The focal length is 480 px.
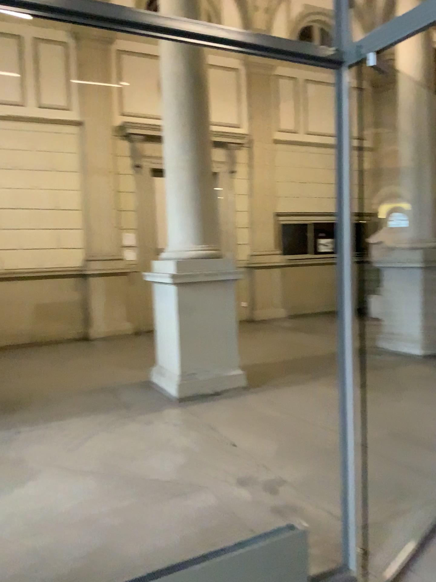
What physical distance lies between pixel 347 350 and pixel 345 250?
0.46 m

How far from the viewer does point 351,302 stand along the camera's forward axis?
2.11 m

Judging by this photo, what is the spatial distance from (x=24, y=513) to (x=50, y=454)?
2.74 ft

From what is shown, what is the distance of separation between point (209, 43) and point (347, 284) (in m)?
1.11

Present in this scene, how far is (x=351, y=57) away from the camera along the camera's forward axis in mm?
2014

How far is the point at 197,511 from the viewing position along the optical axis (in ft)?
9.32

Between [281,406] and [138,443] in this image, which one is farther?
[281,406]

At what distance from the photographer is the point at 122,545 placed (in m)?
2.53

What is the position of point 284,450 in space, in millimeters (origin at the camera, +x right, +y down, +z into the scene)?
(492, 1218, 3664)

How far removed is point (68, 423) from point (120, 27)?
3586mm

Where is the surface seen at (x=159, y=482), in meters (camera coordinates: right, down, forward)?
(-0.40, 1.29, 3.23)

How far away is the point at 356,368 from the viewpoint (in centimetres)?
214

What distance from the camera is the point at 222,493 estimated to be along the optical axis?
3.05 metres

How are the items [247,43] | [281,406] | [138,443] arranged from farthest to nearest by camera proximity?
1. [281,406]
2. [138,443]
3. [247,43]

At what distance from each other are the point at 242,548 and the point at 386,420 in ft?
8.92

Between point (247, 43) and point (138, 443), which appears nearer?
point (247, 43)

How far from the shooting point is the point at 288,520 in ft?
8.90

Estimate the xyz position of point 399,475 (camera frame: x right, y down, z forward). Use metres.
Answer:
(1.20, 1.23, 3.20)

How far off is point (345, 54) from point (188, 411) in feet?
11.4

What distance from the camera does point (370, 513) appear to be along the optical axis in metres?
2.73

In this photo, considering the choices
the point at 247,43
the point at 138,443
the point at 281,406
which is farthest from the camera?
the point at 281,406

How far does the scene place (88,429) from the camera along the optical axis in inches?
166
